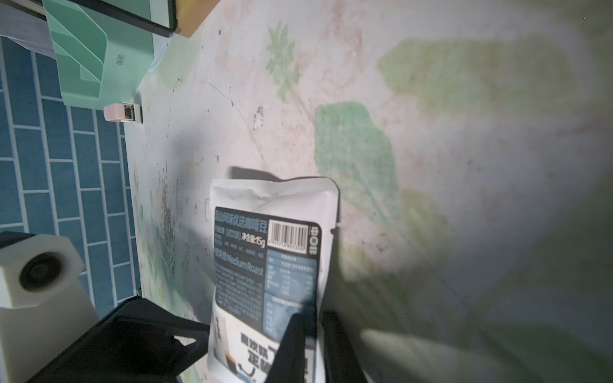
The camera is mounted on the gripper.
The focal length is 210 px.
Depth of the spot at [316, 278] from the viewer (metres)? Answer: 0.089 m
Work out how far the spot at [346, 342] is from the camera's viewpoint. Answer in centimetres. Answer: 7.4 cm
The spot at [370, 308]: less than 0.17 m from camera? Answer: yes
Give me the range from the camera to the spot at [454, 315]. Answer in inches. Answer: 2.4 in
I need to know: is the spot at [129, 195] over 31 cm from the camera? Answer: yes
